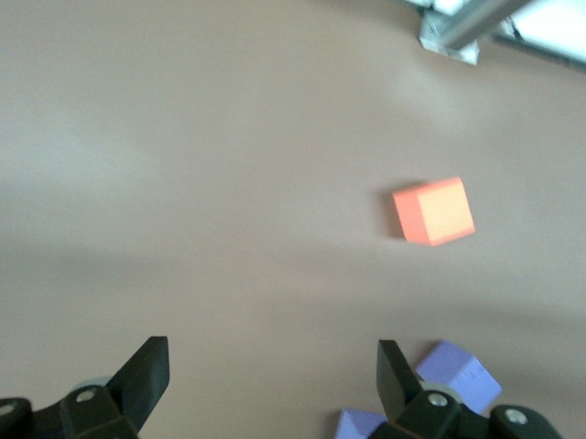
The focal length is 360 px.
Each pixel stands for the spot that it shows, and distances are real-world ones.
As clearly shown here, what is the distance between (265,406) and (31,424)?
1.274ft

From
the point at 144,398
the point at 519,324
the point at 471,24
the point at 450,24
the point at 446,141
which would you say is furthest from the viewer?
the point at 519,324

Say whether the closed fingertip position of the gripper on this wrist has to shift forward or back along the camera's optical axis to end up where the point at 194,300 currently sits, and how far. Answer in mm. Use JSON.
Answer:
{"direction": "forward", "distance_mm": 257}

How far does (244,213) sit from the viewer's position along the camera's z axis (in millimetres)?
426

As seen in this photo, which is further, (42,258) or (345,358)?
(345,358)

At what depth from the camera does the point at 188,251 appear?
41.7 cm

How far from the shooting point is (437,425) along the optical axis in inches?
3.64

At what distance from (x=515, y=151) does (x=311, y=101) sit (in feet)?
0.961

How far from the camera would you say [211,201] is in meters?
0.418

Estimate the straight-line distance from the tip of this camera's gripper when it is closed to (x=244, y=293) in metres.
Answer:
0.273

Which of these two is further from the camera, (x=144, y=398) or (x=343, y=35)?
(x=343, y=35)

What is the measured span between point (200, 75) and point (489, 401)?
0.526m

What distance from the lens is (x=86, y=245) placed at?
1.302 feet

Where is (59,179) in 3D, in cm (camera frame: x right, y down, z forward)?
(-26.1, -4.8, 38.9)

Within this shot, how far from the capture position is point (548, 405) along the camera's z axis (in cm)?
51.7

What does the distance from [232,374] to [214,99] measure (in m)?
0.332

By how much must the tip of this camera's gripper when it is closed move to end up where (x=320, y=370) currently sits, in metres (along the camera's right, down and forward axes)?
(0.042, 0.127, 0.289)

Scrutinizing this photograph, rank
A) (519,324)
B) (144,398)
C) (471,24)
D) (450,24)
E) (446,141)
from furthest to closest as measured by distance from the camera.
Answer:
(519,324) → (446,141) → (450,24) → (471,24) → (144,398)

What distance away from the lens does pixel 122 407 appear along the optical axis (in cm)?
11.2

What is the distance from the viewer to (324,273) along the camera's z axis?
44.7 cm

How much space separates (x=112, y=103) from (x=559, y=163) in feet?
1.938

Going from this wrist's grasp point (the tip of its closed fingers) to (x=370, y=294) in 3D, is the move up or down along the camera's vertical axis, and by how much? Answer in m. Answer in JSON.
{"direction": "down", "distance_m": 0.029}

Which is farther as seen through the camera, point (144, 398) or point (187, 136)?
point (187, 136)

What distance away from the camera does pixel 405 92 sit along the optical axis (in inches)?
17.85

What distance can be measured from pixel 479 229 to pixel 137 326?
0.454m

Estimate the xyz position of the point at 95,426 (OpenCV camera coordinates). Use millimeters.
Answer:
(-49, 50, 86)

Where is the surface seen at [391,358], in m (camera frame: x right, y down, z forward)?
(0.036, 0.051, 0.132)
